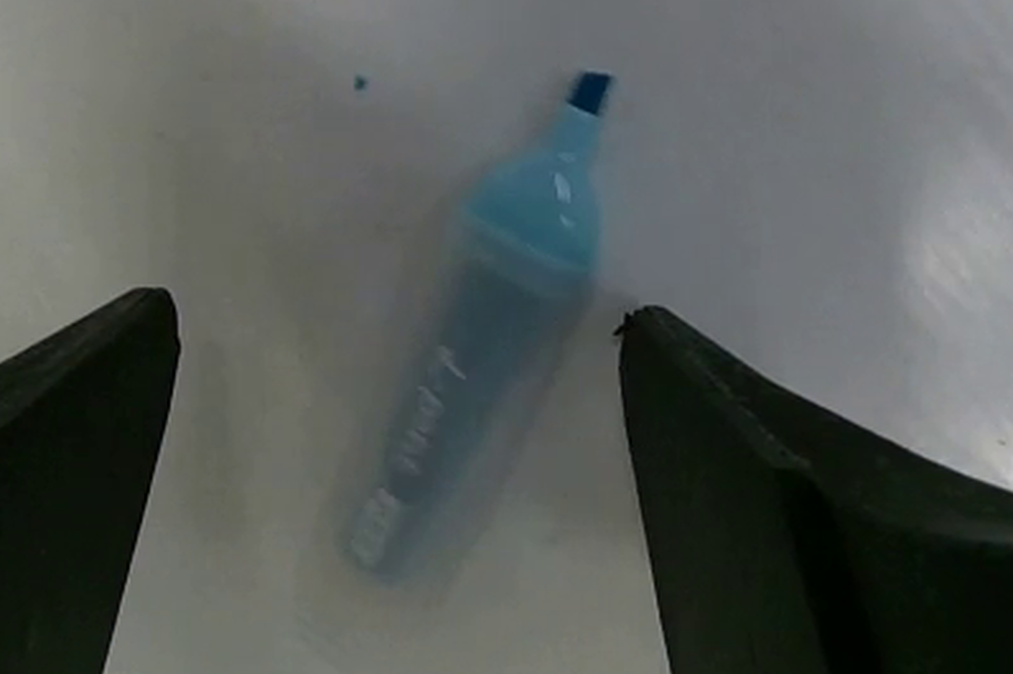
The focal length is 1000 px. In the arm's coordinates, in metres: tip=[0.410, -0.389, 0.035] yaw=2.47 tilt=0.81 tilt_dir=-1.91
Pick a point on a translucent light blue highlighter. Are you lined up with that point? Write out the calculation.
Translucent light blue highlighter: pixel (528, 227)
Going straight down, the gripper lands at: (428, 304)
Gap right in the picture: about 0.016 m
Gap up in the picture: about 0.013 m
Picture right, in the arm's axes = (cos(yaw), sin(yaw)) = (cos(2.47), sin(2.47)) = (-0.783, 0.622)
Picture up, in the arm's axes = (-sin(yaw), cos(yaw)) = (-0.622, -0.783)
Move = gap right * picture right + gap up * picture up = 0.016 * (-0.783, 0.622) + 0.013 * (-0.622, -0.783) = (-0.021, 0.000) m
Goal = tip + move = (0.410, -0.389) + (-0.021, 0.000) = (0.389, -0.389) m
Length of the move = sqrt((-0.021)^2 + 0.000^2) = 0.021 m
Lined up (within 0.02 m)? 0.021 >= 0.02, so no
